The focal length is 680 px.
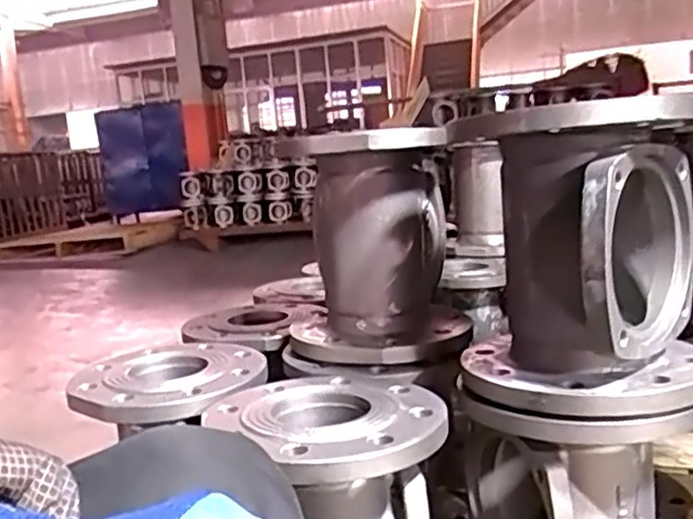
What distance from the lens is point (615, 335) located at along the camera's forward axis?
47.1 centimetres

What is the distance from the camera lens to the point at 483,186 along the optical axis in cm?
120.0

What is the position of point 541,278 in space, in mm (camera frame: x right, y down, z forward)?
(152, 15, 543)

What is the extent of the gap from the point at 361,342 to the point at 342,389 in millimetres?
81

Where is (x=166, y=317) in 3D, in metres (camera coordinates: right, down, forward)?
(-0.675, 0.217, 2.543)

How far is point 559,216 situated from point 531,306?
3.00 inches

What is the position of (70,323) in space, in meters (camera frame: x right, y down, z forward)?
(-1.007, 0.233, 2.457)

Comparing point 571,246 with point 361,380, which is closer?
point 571,246

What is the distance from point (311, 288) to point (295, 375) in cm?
37.0

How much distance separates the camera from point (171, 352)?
73.3cm

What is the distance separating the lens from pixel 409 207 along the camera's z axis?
674 mm

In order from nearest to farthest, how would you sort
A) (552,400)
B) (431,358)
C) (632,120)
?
1. (632,120)
2. (552,400)
3. (431,358)

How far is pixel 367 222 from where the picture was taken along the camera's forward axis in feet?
2.16

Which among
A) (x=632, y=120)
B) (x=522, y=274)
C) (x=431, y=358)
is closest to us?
(x=632, y=120)

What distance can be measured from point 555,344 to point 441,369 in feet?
0.46

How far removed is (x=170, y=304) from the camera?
2645 millimetres

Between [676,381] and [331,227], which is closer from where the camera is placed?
[676,381]

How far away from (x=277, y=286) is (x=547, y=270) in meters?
0.56

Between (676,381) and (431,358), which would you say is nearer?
(676,381)

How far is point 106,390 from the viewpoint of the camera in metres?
0.63

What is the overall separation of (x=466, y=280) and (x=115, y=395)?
0.60 metres

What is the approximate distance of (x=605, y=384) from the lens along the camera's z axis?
19.56 inches

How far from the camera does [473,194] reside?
4.037 ft
